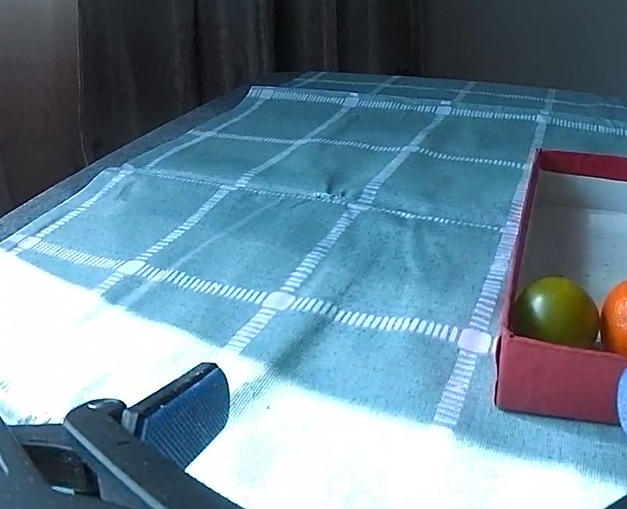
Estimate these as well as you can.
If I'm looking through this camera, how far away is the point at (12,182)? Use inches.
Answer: The camera is 28.2 inches from the point at (12,182).
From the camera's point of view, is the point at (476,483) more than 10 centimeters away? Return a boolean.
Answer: true
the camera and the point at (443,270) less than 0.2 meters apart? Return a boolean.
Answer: false
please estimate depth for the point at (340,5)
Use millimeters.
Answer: 1125 millimeters.
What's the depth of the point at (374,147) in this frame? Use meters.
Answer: Estimated at 0.438 meters.
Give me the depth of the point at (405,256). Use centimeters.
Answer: Roughly 29.9 centimeters.
